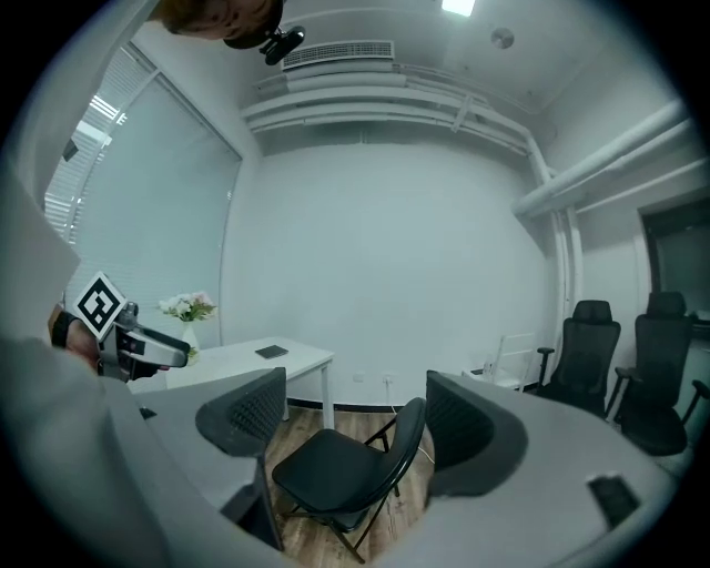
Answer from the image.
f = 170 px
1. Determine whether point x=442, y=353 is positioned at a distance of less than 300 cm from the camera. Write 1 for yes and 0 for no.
1
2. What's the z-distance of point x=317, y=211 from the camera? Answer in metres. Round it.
1.46 m
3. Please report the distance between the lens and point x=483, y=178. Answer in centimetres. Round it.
135 cm
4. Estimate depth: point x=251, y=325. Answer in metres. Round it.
1.45 m
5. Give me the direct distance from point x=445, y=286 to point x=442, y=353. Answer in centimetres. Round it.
58 cm
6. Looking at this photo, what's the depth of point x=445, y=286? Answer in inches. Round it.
53 in
